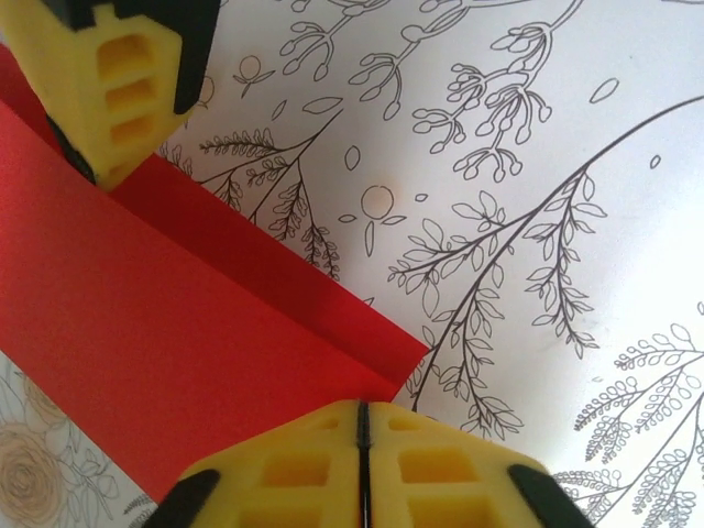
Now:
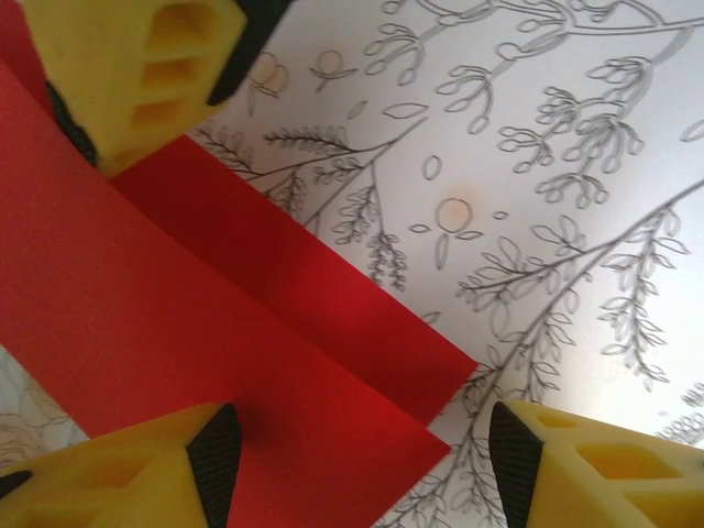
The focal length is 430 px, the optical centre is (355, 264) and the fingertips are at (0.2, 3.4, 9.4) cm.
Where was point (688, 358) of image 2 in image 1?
[616, 322]
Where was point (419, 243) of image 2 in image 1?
[348, 233]
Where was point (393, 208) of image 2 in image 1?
[321, 201]
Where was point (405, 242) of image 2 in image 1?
[335, 233]
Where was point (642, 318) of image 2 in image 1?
[568, 286]
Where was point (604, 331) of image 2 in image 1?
[532, 302]
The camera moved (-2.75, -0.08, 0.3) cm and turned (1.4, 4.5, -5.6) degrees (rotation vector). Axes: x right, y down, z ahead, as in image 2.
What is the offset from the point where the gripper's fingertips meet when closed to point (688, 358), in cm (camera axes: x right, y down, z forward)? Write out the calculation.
In image 1: (616, 322)
Lens distortion: small
Corrected for the turn = (616, 322) rotated by (-1.4, -4.5, 5.6) degrees = (566, 353)
Parallax in x = 566 − 688 = -122 px
Pixels from centre = 566 − 355 = 211 px
Depth = (focal length × move right − pixels from centre × move ahead) / parallax = (430 × (-2.75) − 211 × 0.3) / (-122) = (-1182.5 − 63.3) / (-122) = -1245.8 / (-122) = 10.2 cm
Right of the camera = (x − centre x) × depth / focal length = (688 − 355) × 10.2 / 430 = 7.9 cm
Down from the camera = (y − centre y) × depth / focal length = (358 − 264) × 10.2 / 430 = 2.2 cm
From the fingertips = (right, down, depth) − fingertips = (7.9, 2.2, 10.2) − (0.2, 3.4, 9.4) = (7.7, -1.2, 0.8) cm
Between the fingers? no
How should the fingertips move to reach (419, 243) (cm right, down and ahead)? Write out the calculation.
In image 1: (348, 233)
Lens distortion: small
Corrected for the turn = (348, 233) rotated by (-1.4, -4.5, 5.6) degrees = (317, 241)
Parallax in x = 317 − 419 = -102 px
Pixels from centre = 317 − 355 = -38 px
Depth = (focal length × move right − pixels from centre × move ahead) / parallax = (430 × (-2.75) − (-38) × 0.3) / (-102) = (-1182.5 − (-11.4)) / (-102) = -1171.1 / (-102) = 11.5 cm
Right of the camera = (x − centre x) × depth / focal length = (419 − 355) × 11.5 / 430 = 1.7 cm
Down from the camera = (y − centre y) × depth / focal length = (243 − 264) × 11.5 / 430 = -0.6 cm
From the fingertips = (right, down, depth) − fingertips = (1.7, -0.6, 11.5) − (0.2, 3.4, 9.4) = (1.5, -4.0, 2.1) cm
Between the fingers? no
